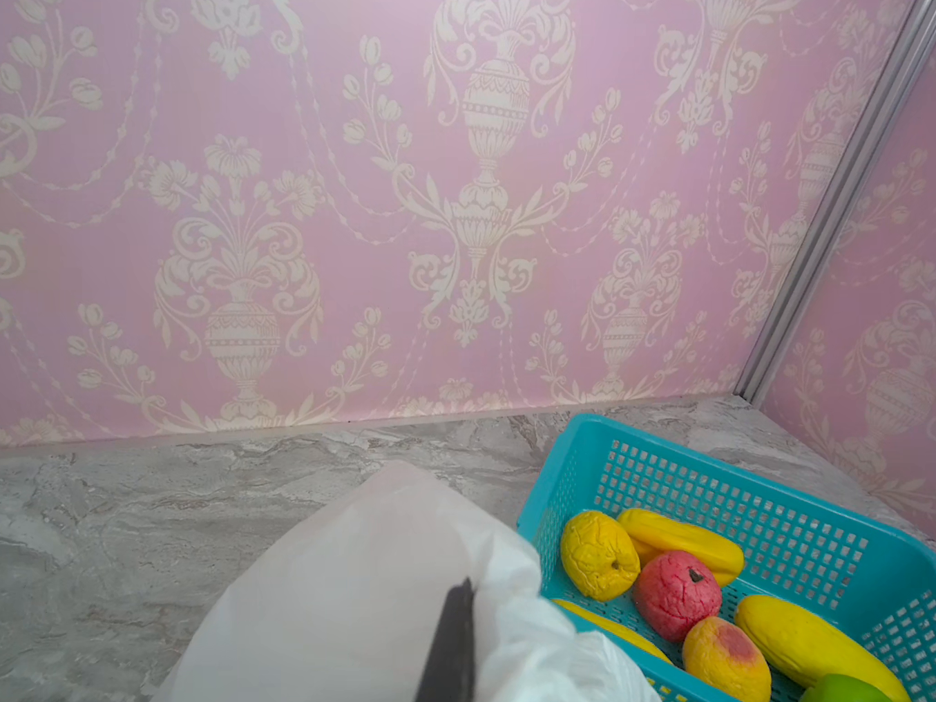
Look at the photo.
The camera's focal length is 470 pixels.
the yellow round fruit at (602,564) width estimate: 70 mm
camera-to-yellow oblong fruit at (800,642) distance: 418 mm
